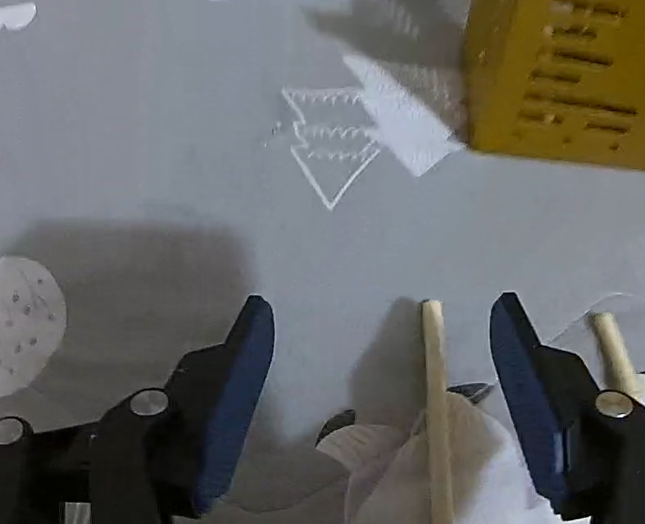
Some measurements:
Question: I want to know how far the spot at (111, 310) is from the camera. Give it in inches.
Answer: Approximately 6.3 inches.

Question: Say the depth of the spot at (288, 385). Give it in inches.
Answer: Approximately 5.9 inches.

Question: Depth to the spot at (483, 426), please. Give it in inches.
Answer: Approximately 5.5 inches.

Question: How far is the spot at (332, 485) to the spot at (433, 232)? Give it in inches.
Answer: Approximately 3.6 inches.

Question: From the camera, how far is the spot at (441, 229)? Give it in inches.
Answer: Approximately 6.9 inches.

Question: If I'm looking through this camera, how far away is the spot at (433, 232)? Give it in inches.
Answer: Approximately 6.9 inches.

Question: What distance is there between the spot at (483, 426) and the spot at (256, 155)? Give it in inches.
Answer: Approximately 5.0 inches.

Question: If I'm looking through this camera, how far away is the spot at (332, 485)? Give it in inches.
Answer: Approximately 5.3 inches.

